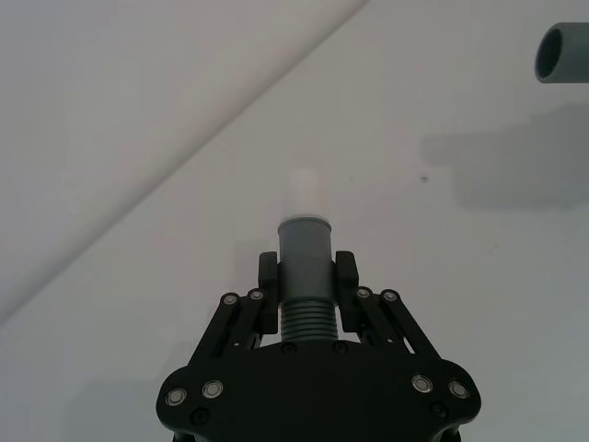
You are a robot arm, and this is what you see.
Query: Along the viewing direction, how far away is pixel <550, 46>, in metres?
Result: It's roughly 0.167 metres from the lens.
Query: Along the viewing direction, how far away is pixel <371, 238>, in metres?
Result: It's roughly 0.197 metres from the lens.
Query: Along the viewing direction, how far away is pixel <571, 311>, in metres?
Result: It's roughly 0.170 metres from the lens.
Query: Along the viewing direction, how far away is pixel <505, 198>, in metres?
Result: It's roughly 0.204 metres from the lens.
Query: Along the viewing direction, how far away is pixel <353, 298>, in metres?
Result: It's roughly 0.142 metres from the lens.
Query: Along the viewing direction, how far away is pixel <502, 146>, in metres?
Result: It's roughly 0.224 metres from the lens.
